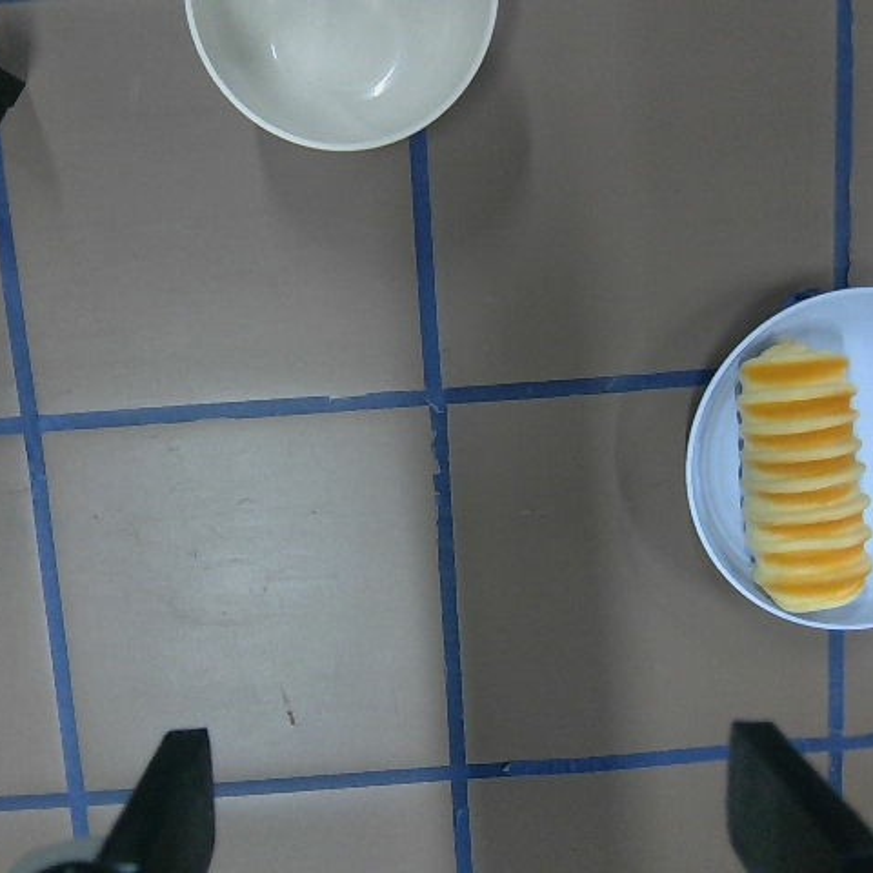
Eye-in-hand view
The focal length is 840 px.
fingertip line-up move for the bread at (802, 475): 207 millimeters right and 3 millimeters up
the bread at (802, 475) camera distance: 463 millimeters
